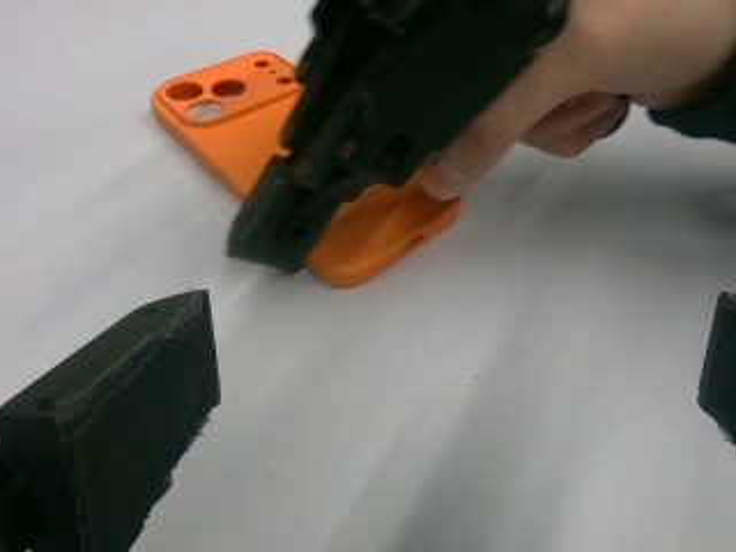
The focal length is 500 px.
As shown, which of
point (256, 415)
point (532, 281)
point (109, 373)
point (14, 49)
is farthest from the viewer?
point (14, 49)

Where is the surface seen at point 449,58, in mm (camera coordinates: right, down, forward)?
(21, -54, 123)

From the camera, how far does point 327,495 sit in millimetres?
149

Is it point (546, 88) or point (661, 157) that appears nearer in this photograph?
point (546, 88)

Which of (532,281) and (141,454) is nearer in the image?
(141,454)

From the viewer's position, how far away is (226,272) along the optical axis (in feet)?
0.652

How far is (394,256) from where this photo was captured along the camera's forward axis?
19.8 centimetres

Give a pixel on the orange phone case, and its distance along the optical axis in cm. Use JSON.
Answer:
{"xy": [371, 224], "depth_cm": 20.1}

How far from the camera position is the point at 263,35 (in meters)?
0.311

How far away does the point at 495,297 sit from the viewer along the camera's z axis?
0.637ft

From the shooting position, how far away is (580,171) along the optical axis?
0.799 ft

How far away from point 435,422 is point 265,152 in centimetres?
13.8

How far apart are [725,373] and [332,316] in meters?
0.131

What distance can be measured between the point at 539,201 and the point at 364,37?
11.6 centimetres

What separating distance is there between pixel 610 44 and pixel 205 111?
18.2 centimetres

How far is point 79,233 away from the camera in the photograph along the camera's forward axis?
0.209 metres

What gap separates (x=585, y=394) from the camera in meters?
0.170

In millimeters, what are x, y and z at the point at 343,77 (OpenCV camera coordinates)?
(-7, -65, 163)
